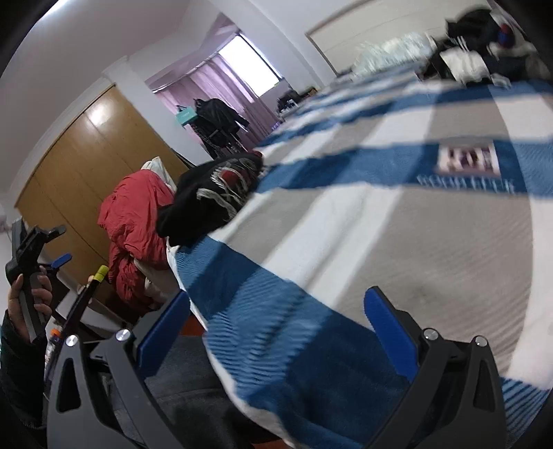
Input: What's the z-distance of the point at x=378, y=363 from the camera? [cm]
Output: 12.1 cm
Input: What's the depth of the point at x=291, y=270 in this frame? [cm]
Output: 25.3 cm
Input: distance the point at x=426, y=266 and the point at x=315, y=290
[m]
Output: 0.113 m
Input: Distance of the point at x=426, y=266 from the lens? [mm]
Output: 149 mm
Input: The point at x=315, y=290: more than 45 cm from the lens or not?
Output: no
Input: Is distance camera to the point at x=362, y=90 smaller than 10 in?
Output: no
